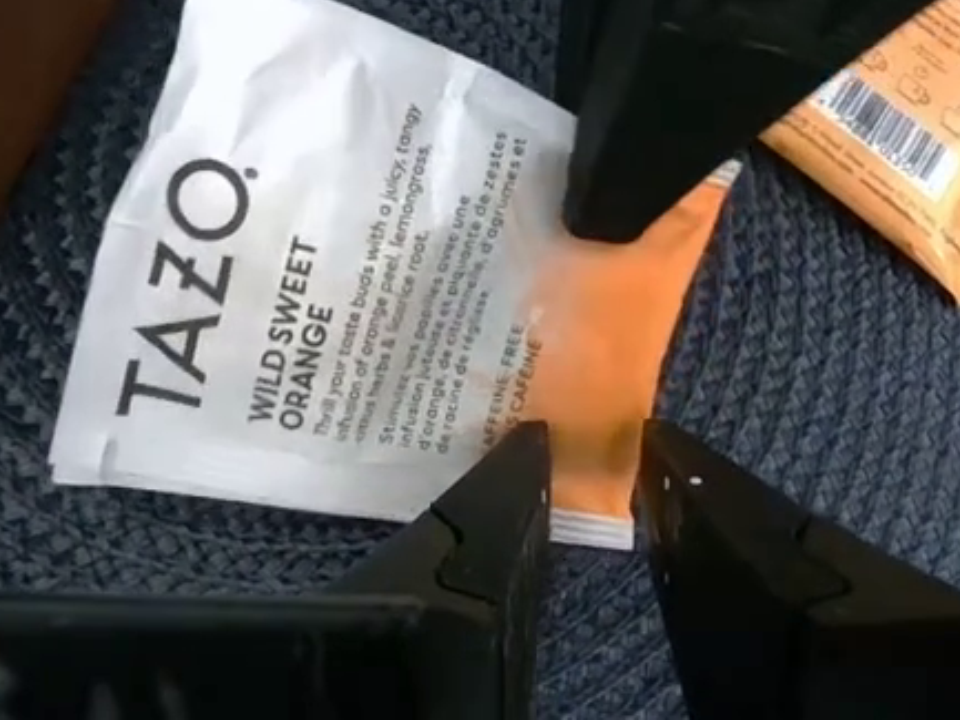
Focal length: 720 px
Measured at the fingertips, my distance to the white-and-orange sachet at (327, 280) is 4.5 cm.
